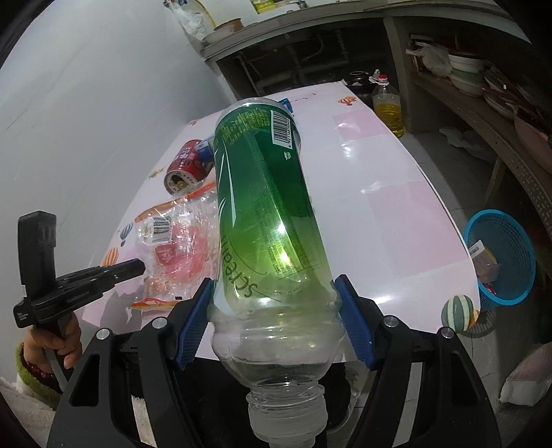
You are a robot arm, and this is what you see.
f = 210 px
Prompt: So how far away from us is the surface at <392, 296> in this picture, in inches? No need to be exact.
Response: In camera coordinates, the surface at <392, 296> has a depth of 5 in.

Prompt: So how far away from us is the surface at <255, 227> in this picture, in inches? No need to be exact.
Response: In camera coordinates, the surface at <255, 227> has a depth of 4 in.

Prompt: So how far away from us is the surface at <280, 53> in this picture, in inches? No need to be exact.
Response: In camera coordinates, the surface at <280, 53> has a depth of 45 in.

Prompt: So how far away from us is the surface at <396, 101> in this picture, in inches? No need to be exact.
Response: In camera coordinates, the surface at <396, 101> has a depth of 32 in.

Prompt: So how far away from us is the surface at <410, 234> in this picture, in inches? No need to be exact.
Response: In camera coordinates, the surface at <410, 234> has a depth of 6 in.

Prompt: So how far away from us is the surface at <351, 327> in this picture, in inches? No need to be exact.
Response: In camera coordinates, the surface at <351, 327> has a depth of 3 in.

